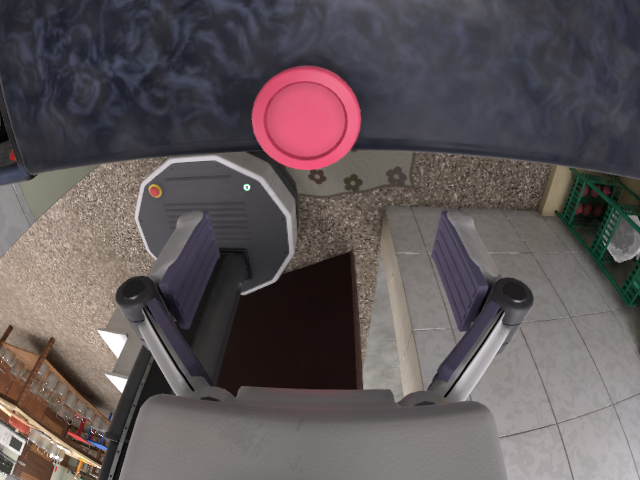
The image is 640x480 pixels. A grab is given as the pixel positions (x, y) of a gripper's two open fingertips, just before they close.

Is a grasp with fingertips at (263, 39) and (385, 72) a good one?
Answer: No

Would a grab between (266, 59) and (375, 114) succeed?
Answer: Yes

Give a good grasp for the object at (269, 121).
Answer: [[251, 95], [365, 125]]

